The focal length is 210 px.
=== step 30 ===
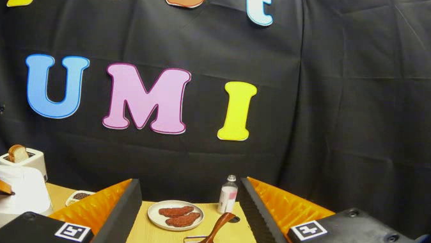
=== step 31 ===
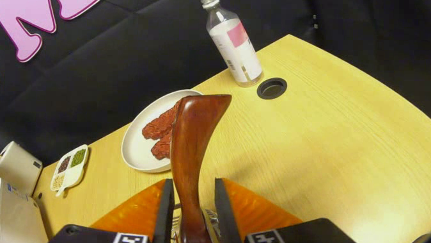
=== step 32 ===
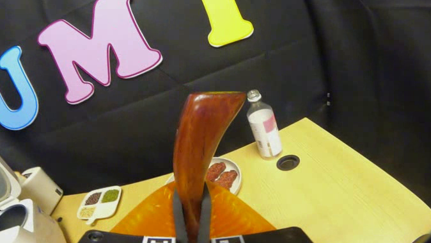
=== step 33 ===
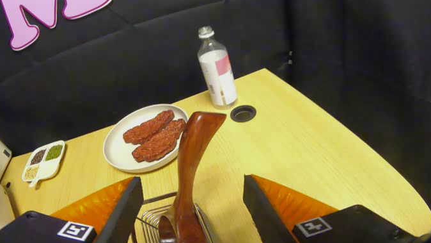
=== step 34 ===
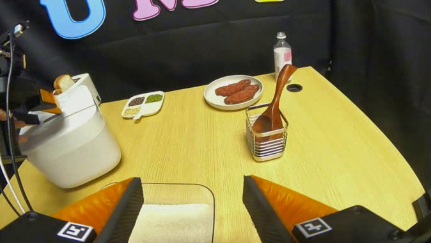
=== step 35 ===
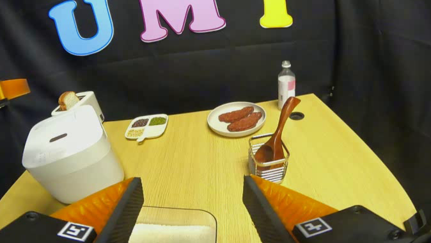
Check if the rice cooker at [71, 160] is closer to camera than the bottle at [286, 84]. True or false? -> True.
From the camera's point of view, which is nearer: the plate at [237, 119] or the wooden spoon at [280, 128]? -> The wooden spoon.
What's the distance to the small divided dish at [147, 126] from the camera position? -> 744 mm.
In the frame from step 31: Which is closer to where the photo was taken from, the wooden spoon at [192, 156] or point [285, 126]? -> The wooden spoon at [192, 156].
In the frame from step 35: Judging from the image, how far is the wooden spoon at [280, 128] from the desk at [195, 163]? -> 251 mm.
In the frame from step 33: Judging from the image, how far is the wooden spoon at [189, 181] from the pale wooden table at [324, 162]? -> 227 mm.
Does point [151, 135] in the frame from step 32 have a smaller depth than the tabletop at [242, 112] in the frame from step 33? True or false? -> False.
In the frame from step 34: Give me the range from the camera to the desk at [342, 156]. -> 397 mm.
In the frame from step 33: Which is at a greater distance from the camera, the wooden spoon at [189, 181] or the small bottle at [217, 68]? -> The small bottle.
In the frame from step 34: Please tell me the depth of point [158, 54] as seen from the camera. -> 785 mm.
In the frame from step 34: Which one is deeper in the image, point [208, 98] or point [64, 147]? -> Point [208, 98].
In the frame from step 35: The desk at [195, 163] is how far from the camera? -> 553 mm.
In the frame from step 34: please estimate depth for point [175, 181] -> 428 mm.
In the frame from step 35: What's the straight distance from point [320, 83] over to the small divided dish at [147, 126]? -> 893 mm.
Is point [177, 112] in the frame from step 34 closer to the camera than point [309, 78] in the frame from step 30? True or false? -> True.
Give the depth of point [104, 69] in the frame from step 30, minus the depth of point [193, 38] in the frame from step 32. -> 154 mm.
